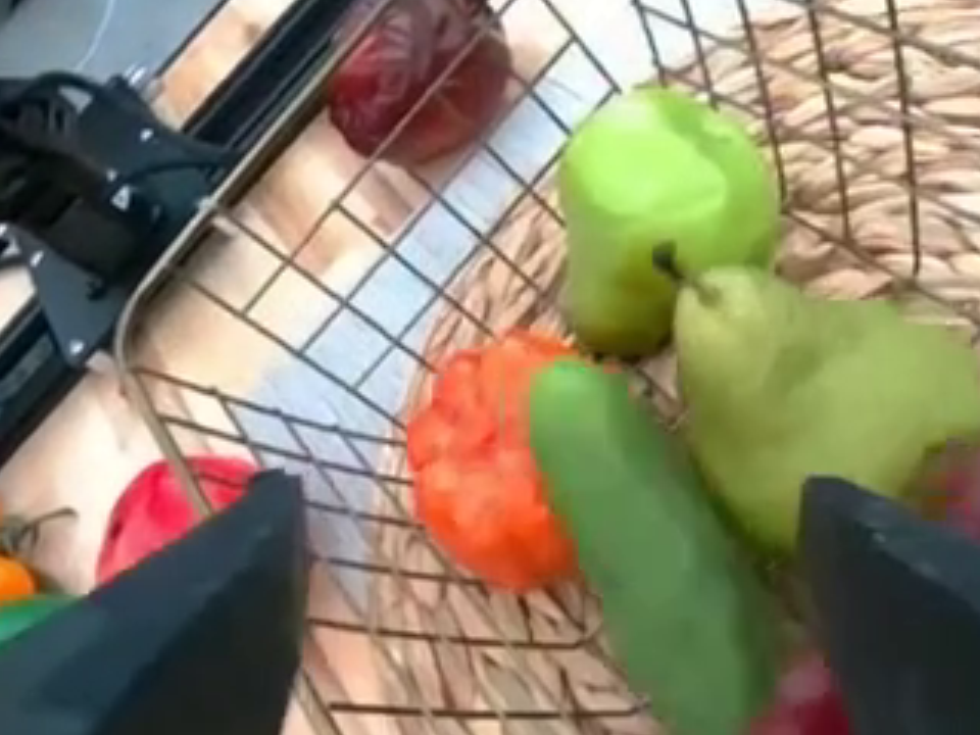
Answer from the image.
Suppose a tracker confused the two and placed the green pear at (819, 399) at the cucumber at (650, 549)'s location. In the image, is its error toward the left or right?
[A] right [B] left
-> B
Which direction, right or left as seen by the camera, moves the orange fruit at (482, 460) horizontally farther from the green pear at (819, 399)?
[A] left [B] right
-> A
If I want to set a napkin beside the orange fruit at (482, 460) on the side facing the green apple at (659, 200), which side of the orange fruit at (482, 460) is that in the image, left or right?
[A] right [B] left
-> A
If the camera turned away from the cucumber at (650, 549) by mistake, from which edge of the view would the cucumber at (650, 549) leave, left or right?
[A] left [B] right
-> B
